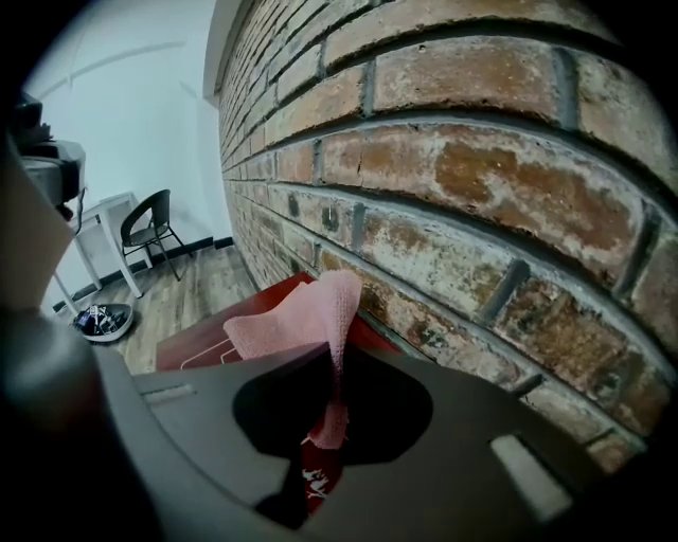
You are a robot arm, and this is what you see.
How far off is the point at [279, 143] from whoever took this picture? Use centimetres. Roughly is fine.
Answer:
Maybe 20 cm.
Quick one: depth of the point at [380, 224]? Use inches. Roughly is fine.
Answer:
5 in.
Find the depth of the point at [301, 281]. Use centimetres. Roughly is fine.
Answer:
The camera is 18 cm from the point at [301, 281].
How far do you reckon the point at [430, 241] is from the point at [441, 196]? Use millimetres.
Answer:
~29 mm
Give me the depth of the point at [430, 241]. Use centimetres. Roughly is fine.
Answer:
I'd estimate 9 cm.
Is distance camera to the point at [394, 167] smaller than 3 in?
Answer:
No
